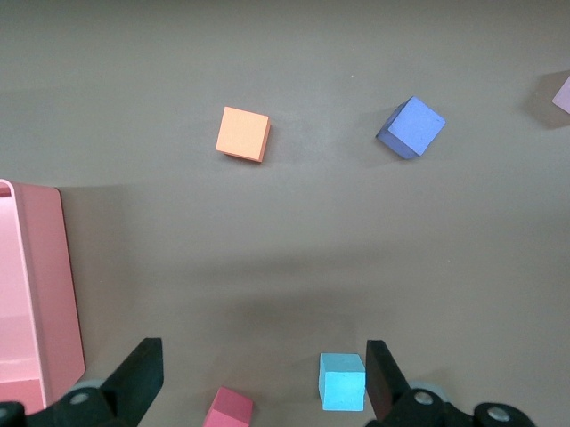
Looking down the gripper's axis, how far ahead of the tips is the blue block at <414, 124>?
309 millimeters

Operator question: how far should I jog the arm left/right and up/down to center on the blue block at <414, 124>?
179 millimeters right, 159 millimeters up

